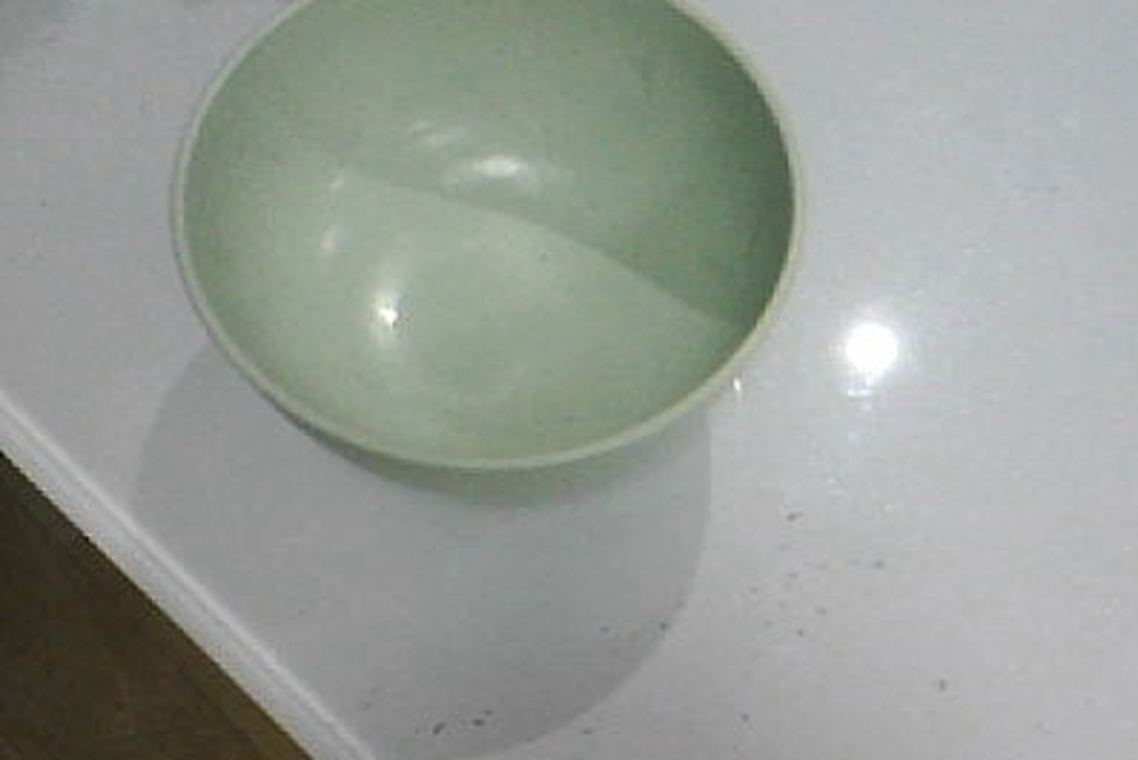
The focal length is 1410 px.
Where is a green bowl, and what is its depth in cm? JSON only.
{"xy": [485, 205], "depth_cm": 35.2}
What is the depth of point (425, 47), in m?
0.34
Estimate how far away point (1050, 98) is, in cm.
39.9
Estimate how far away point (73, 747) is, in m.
1.07
